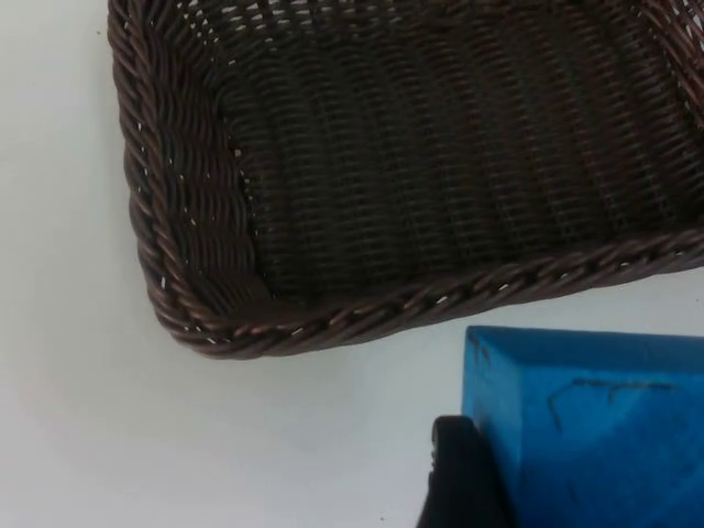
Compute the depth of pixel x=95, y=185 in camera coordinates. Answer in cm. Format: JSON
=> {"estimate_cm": 34}
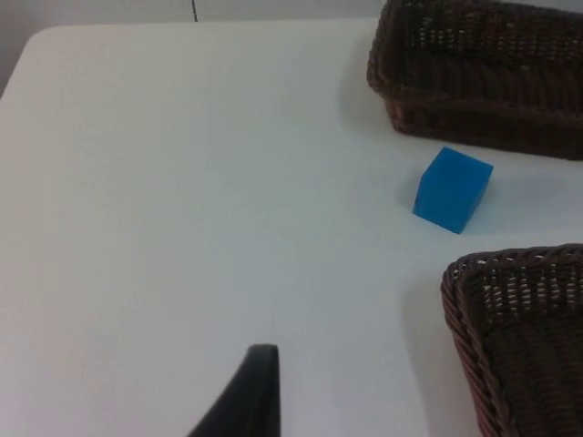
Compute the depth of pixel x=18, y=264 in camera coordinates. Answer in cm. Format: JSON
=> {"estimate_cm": 50}
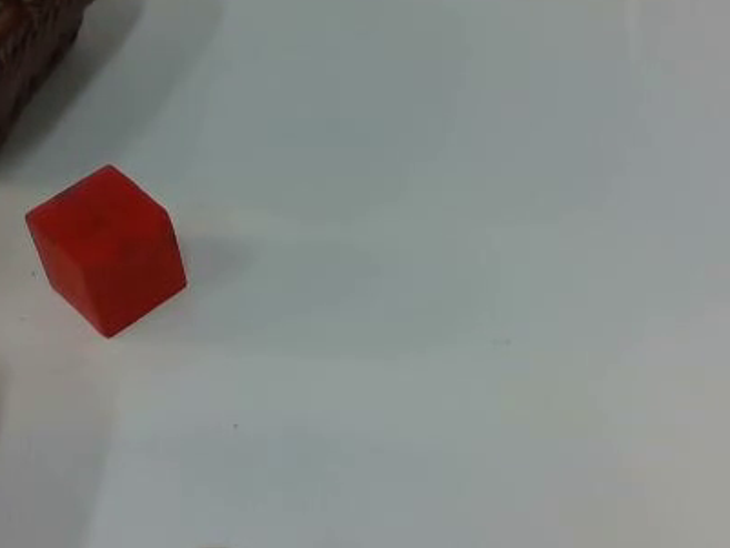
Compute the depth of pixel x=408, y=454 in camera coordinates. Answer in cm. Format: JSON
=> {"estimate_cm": 45}
